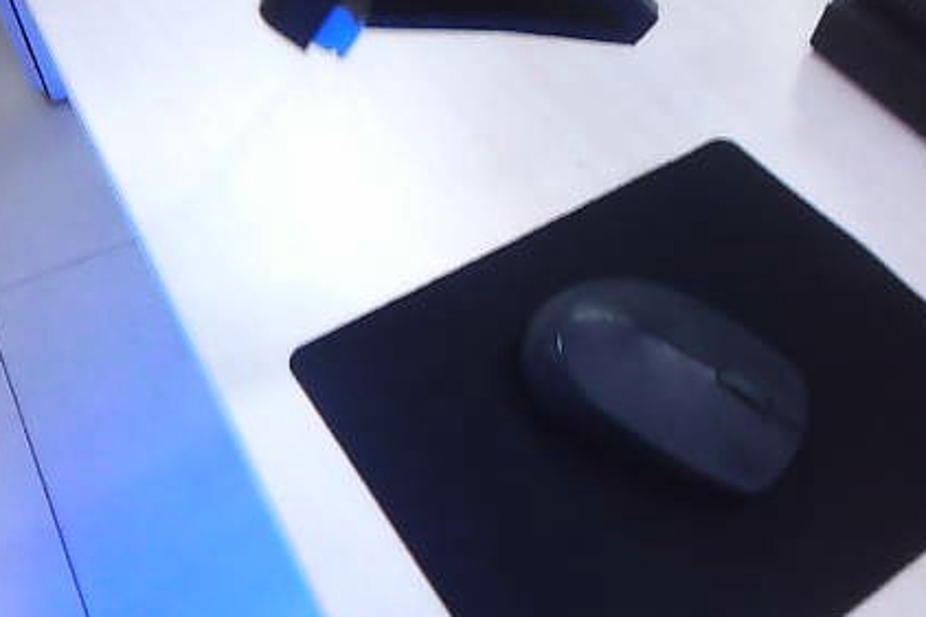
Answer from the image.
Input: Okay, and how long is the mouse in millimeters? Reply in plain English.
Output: The span of the mouse along its longest direction is 96 mm.
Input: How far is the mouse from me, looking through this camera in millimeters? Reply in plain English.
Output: In camera coordinates, the mouse has a depth of 326 mm.
